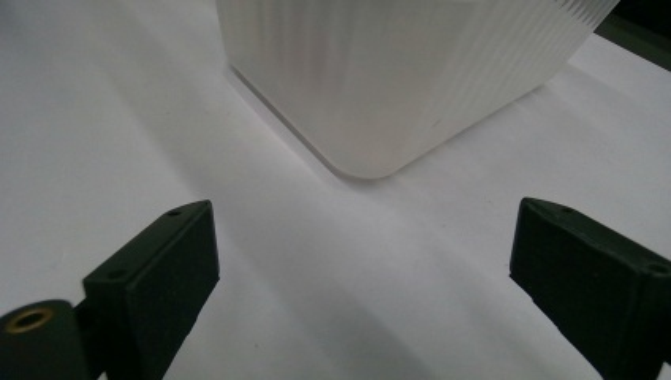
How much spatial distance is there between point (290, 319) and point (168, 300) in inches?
2.44

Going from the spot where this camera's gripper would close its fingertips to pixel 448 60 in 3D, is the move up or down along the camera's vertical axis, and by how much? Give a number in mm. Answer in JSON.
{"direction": "up", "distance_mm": 49}

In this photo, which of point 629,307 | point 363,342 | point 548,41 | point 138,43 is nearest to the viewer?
point 629,307

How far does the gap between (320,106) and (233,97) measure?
0.07 m

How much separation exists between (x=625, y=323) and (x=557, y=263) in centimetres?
1.8

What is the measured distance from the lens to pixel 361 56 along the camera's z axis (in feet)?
0.38

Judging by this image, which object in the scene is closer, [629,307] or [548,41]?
[629,307]

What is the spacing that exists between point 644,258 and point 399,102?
8.2 centimetres

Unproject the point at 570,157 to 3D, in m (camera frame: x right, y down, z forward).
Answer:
(0.150, -0.020, 0.218)

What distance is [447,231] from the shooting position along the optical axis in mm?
161

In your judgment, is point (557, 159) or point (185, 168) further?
point (557, 159)

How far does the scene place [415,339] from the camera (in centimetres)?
12.7

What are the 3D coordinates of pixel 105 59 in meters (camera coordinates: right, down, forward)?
(-0.126, -0.071, 0.187)

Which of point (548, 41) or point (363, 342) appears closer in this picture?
point (363, 342)

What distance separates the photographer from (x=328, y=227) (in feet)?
0.49

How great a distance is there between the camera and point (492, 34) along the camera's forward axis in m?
0.12

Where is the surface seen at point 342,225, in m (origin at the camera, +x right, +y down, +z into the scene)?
(0.003, 0.016, 0.152)

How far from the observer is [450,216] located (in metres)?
0.17

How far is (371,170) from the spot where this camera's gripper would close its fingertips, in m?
0.05

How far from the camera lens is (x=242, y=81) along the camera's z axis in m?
0.20

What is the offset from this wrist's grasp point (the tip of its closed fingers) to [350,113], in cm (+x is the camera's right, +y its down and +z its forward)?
(-0.3, -3.6, 2.2)

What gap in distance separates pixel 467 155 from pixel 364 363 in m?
0.13

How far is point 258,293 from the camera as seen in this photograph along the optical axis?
126 millimetres

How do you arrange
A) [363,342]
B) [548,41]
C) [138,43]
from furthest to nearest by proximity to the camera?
[138,43], [548,41], [363,342]

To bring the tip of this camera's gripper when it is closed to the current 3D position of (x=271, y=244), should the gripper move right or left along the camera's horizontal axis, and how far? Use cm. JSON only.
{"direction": "left", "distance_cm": 3.4}

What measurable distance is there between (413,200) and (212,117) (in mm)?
110

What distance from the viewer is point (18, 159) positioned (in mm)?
140
